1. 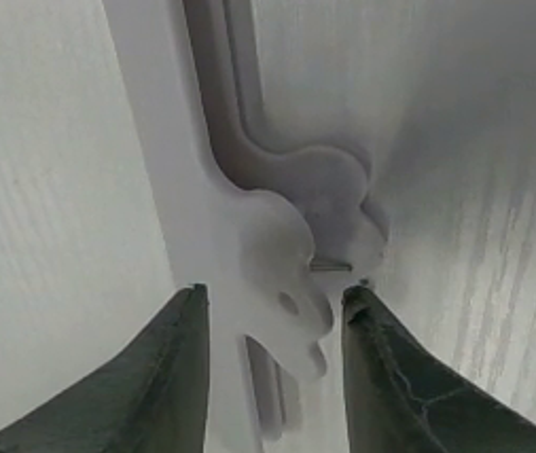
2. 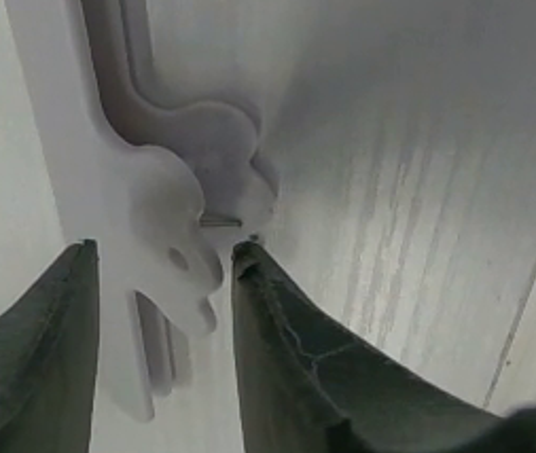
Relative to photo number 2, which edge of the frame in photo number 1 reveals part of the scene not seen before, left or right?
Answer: Left
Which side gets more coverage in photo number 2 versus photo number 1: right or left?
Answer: Right
